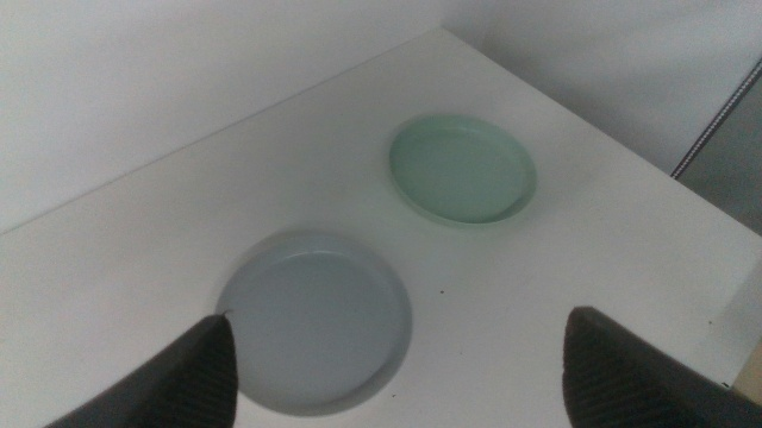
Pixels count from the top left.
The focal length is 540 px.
If I wanted my jaws lined up with the grey bowl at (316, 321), how far would I slide sideways? -> left 0.067 metres
remaining fingertip advance to the grey bowl? -> approximately 0.351 metres
